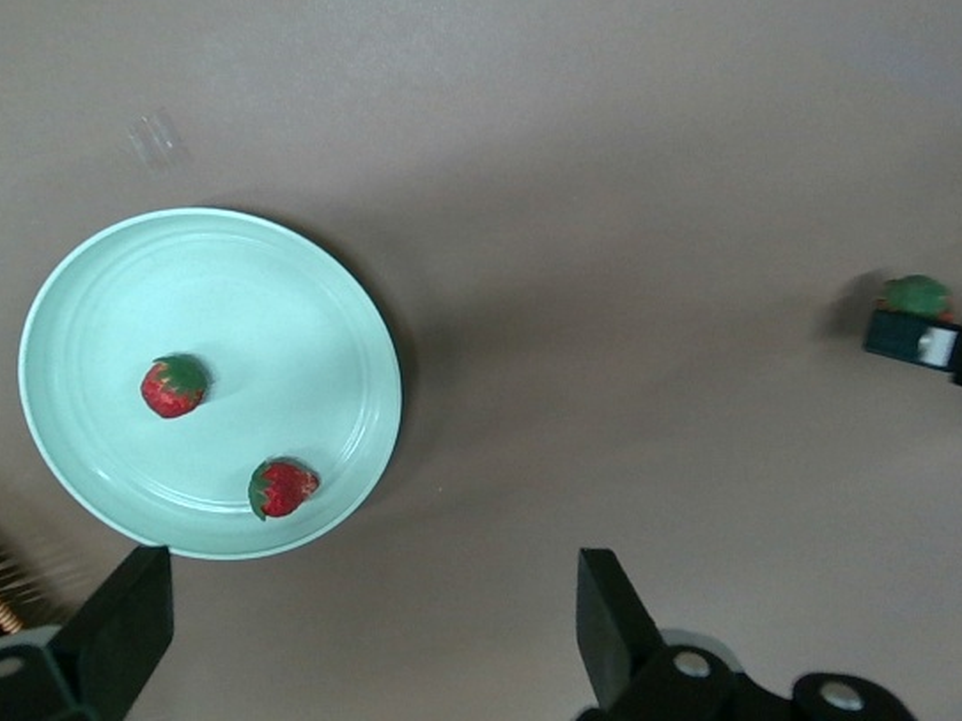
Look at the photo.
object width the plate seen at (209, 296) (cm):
19.8
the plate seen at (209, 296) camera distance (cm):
36.3
